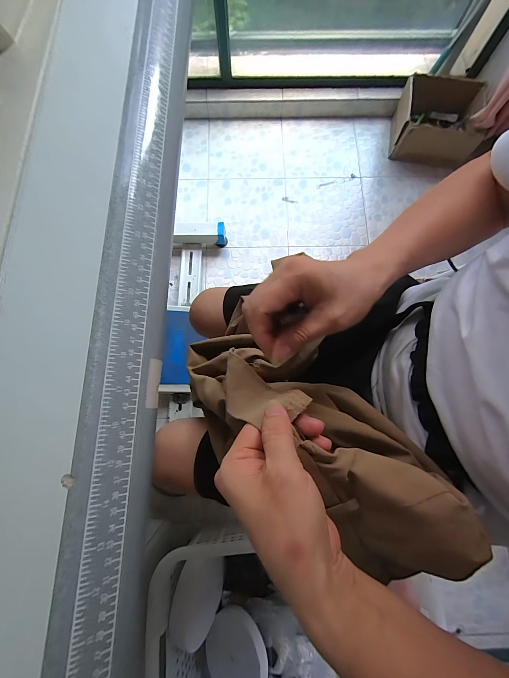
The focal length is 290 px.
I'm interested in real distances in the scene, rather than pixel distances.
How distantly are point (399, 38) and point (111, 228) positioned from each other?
4.849 feet

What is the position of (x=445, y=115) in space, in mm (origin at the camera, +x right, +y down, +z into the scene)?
(728, -852, 1093)

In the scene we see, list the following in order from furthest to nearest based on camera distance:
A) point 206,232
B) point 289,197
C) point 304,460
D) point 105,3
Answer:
1. point 289,197
2. point 206,232
3. point 105,3
4. point 304,460

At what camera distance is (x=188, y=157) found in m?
1.098

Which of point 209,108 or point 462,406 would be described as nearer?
point 462,406

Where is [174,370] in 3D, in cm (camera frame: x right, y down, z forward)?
(-23.6, 9.1, 84.1)

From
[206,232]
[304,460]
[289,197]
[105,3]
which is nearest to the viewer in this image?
[304,460]

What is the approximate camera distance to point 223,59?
105.5 centimetres

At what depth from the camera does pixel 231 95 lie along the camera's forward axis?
111.3 cm

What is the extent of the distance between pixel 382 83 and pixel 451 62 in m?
0.229

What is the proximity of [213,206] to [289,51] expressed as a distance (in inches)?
24.53

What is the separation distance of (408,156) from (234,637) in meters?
1.573

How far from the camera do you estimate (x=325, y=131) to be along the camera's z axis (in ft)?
3.810

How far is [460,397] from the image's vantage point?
0.827 feet

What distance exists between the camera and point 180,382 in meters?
0.850

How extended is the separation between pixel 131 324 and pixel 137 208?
100 mm

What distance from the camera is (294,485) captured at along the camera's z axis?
18.1cm

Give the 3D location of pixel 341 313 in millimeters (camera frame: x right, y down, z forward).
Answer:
(70, -20, 232)

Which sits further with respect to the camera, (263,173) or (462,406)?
(263,173)

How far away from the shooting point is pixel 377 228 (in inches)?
41.61

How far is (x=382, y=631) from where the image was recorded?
170 mm

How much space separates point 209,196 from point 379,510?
1.117 metres

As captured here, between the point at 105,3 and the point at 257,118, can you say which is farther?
the point at 257,118
